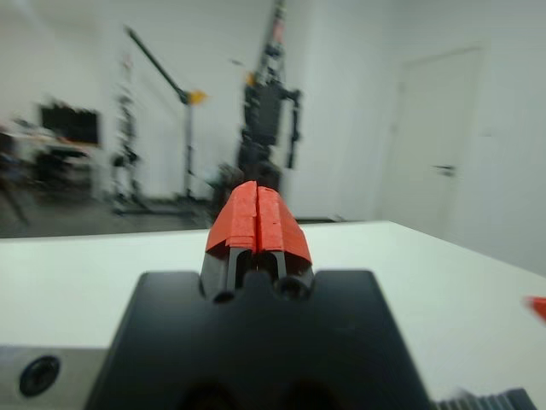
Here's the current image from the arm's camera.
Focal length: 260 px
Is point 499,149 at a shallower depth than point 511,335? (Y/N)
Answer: N.
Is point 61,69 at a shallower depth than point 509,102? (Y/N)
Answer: N.
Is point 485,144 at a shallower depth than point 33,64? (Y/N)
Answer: Y.
